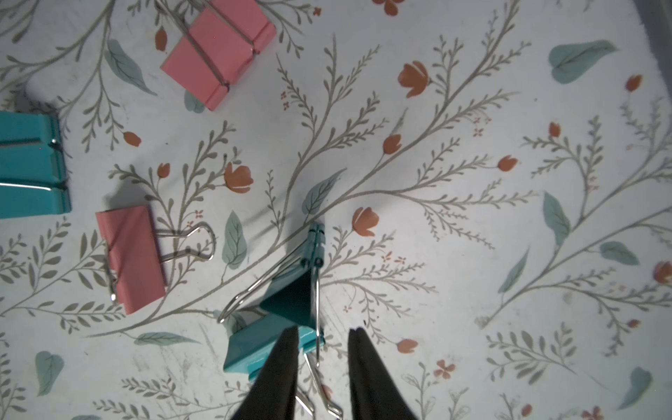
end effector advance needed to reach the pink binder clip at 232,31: 7 centimetres
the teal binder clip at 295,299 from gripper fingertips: 2 centimetres
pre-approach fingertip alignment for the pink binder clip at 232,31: left by 4 centimetres; up by 11 centimetres
